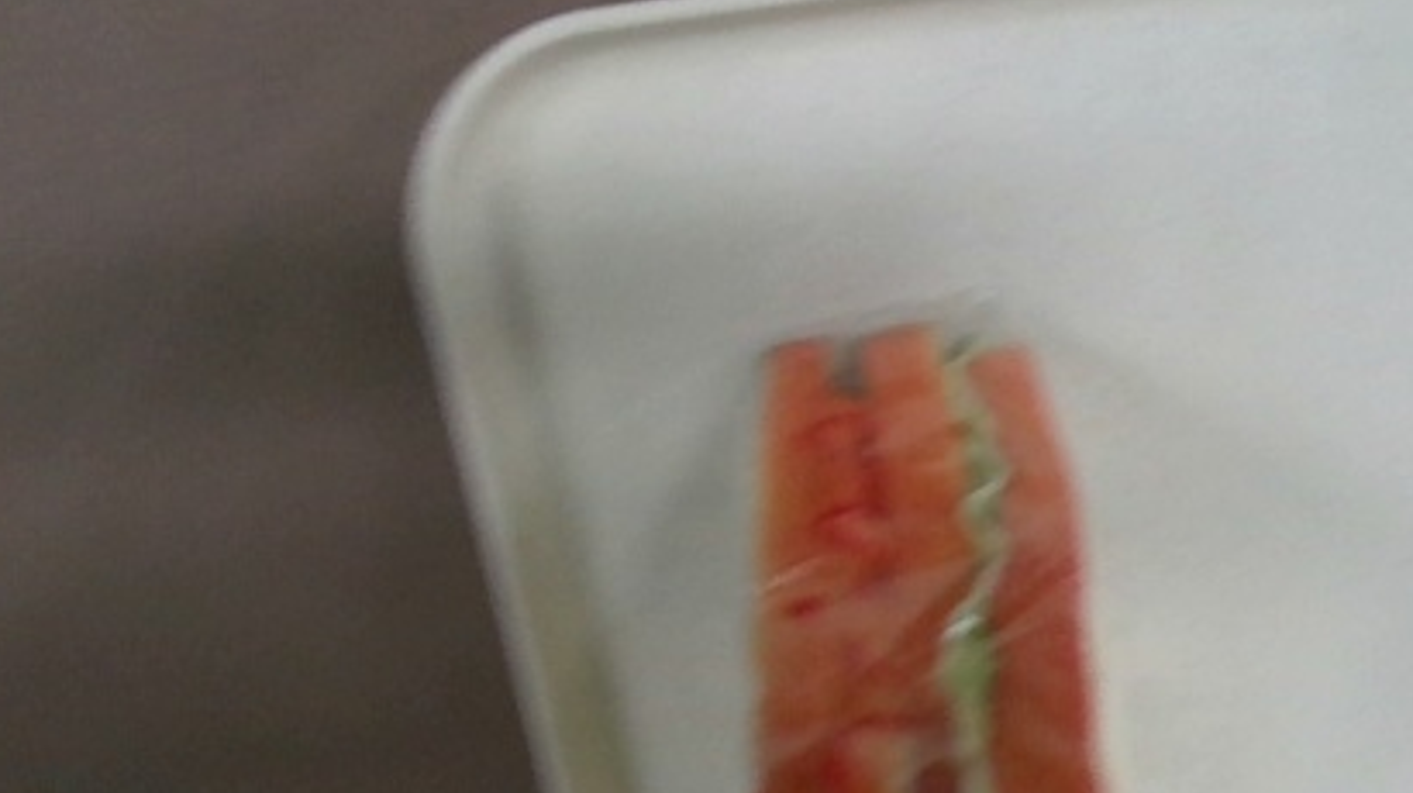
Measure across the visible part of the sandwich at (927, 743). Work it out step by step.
Physical size ≈ 4.4 cm
Edge pixels: (754, 736), (1102, 752)
Apparent size = √((1102 − 754)² + (752 − 736)²) = 348 px
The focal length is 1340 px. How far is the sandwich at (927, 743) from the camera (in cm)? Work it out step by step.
Depth = focal length × physical size / apparent size = 1340 × 4.4 / 348 = 16.9 cm
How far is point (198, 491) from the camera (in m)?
0.236
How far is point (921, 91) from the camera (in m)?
0.211
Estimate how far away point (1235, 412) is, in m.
0.229
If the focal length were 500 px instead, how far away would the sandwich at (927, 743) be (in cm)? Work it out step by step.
Depth = focal length × physical size / apparent size = 500 × 4.4 / 348 = 6.3 cm
